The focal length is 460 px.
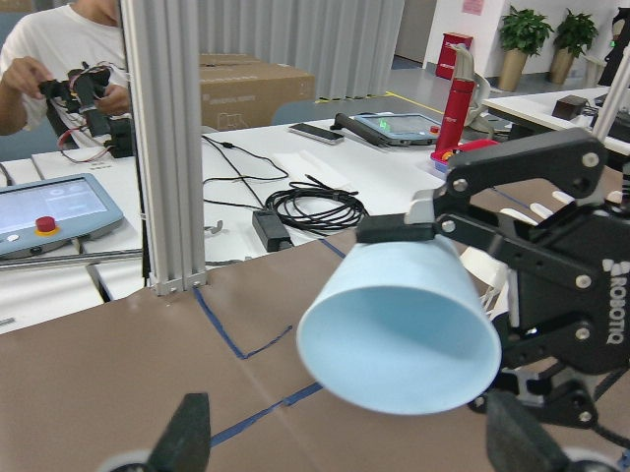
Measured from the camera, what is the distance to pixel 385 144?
1.351 meters

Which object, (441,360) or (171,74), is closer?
(441,360)

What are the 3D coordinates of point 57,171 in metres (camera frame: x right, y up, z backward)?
(-0.554, 0.136, -0.963)

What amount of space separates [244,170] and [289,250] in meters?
0.446

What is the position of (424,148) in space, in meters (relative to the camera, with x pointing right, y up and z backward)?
(0.319, 0.261, -1.374)

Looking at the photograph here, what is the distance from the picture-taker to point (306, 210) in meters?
0.951

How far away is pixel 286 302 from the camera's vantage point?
0.593m

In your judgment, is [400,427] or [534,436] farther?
[400,427]

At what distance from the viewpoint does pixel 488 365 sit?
21.3 cm

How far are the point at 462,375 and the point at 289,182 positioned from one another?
2.850ft

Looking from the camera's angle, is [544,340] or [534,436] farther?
[544,340]

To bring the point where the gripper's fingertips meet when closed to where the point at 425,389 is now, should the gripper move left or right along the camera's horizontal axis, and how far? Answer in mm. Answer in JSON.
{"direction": "right", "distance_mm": 43}

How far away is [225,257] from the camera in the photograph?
784 millimetres

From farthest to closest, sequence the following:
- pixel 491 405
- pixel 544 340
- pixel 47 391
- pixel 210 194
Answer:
pixel 210 194, pixel 47 391, pixel 544 340, pixel 491 405

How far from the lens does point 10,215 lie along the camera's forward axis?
754mm

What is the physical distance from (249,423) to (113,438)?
4.76 inches

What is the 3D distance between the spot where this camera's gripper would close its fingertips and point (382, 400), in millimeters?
86

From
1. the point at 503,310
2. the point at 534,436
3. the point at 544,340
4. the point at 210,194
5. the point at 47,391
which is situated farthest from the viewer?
the point at 210,194

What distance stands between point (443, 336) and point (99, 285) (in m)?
0.591

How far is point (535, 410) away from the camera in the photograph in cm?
23.9

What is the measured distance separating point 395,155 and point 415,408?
44.18 inches

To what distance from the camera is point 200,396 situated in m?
0.140

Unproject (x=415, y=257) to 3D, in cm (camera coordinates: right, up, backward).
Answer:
(4.8, -1.1, -22.3)

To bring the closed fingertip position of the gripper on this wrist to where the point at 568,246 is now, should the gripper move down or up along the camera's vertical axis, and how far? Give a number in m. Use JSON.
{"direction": "up", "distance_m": 0.053}

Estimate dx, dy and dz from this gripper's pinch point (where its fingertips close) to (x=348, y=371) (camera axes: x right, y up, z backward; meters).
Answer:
(0.004, -0.016, -0.088)

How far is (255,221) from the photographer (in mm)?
865

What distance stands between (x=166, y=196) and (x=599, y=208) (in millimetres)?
427
